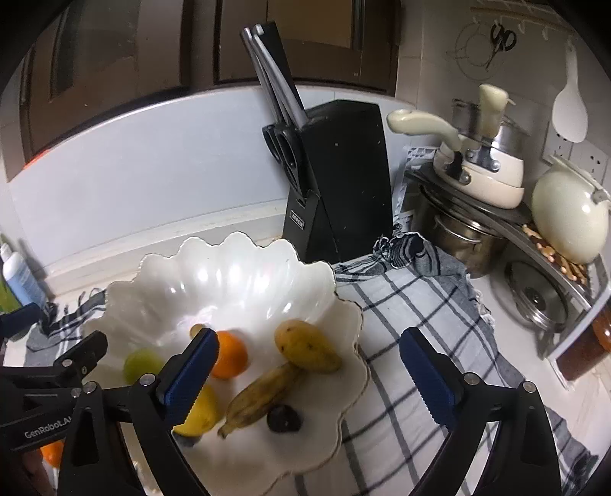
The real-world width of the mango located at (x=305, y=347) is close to 0.038 m.
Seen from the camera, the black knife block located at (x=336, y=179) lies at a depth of 0.257 m.
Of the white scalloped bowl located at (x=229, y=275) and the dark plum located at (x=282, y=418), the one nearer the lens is the dark plum.
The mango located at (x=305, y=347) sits 0.181 m from the camera.
